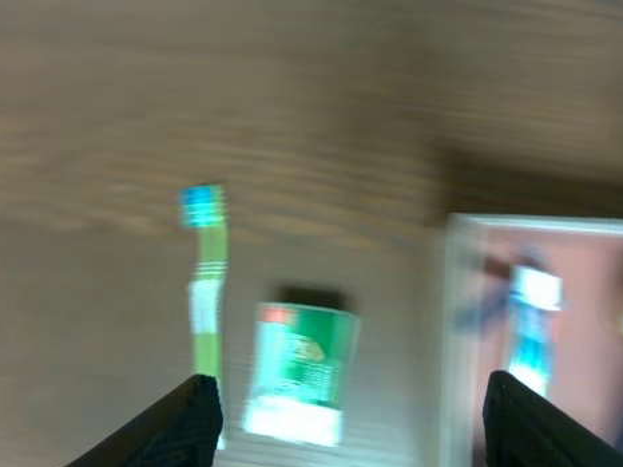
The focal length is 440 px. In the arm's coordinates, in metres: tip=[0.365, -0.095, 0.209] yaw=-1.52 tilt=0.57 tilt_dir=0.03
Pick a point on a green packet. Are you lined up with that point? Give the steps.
Green packet: at (306, 335)
Where the gripper would land: (334, 326)
Error right in the image ≈ -0.018 m
Error up in the image ≈ -0.006 m
Image right, in the arm's axes = (cos(yaw), sin(yaw)) = (cos(-1.52), sin(-1.52)) = (0.051, -0.999)
Image up, in the arm's axes = (-sin(yaw), cos(yaw)) = (0.999, 0.051)
Move = error right · image right + error up · image up = -0.018 · (0.051, -0.999) + (-0.006) · (0.999, 0.051) = (-0.007, 0.018) m
New position = tip + move = (0.365, -0.095) + (-0.007, 0.018) = (0.358, -0.077) m
Length of the move = √((-0.007)² + 0.018²) = 0.019 m
Lined up (within 0.02 m)? 0.019 < 0.02, so yes
